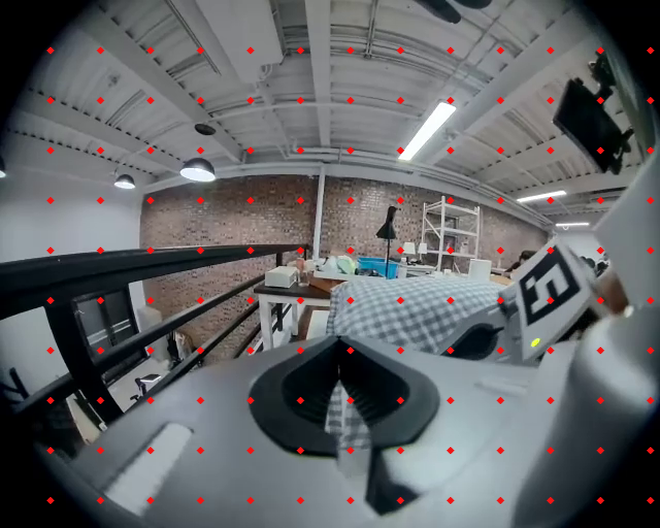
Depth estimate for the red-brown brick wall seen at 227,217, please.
9.7 feet from the camera.
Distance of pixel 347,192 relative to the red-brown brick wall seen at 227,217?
Close to 8.6 feet.
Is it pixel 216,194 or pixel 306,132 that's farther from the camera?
Probably pixel 216,194.
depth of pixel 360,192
Depth: 9.6 feet.
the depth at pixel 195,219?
It's about 9.7 feet away.
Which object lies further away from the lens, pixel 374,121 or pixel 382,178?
Pixel 382,178 is farther.
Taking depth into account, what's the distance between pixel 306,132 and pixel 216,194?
Close to 8.0 feet.
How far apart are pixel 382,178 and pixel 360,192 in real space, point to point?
Close to 1.8 feet.
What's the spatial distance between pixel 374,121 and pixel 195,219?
Around 14.0 feet, point to point.
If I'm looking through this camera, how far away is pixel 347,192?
I'd say 9.6 feet.
